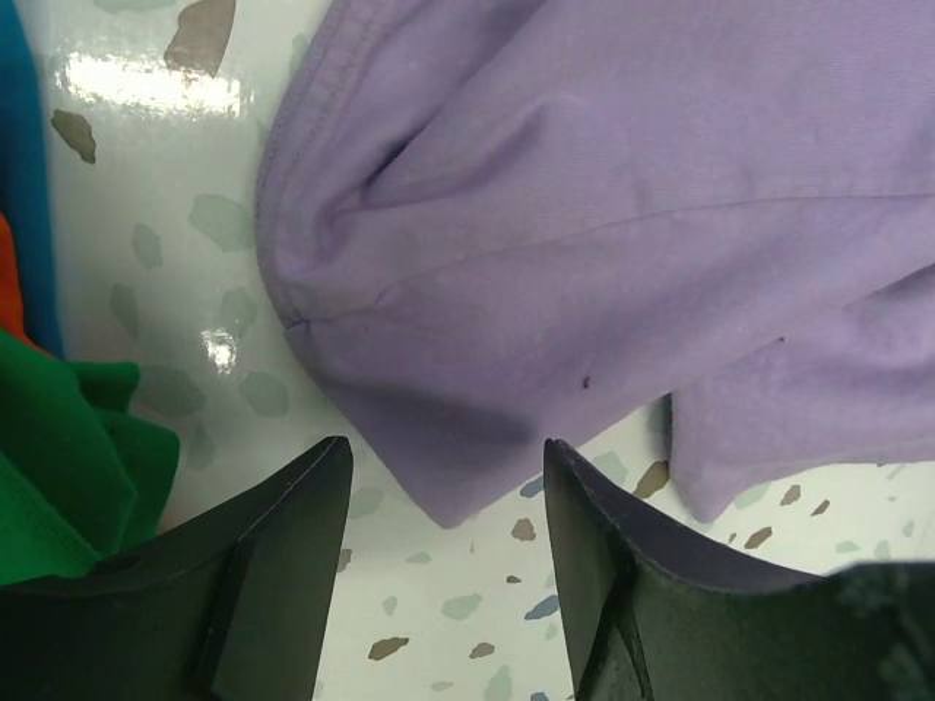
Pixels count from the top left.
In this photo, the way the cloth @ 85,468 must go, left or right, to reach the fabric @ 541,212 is right.
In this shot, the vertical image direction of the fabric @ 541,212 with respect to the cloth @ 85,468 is up.
